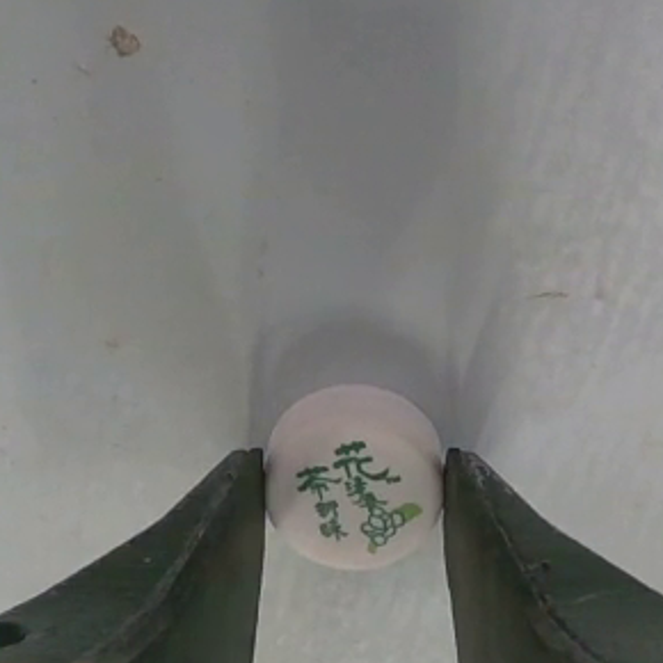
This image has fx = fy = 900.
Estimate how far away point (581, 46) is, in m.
0.128
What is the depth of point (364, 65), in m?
0.130
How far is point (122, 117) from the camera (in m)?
0.133
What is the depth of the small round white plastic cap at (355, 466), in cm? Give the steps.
Real size ~ 3.1 cm
Edge pixels: (355, 387), (355, 568)
Size in pixels = 568 - 387 = 181 px
Distance from the camera = focal length * real size / size in pixels = 900 * 3.1 / 181 = 15.4 cm
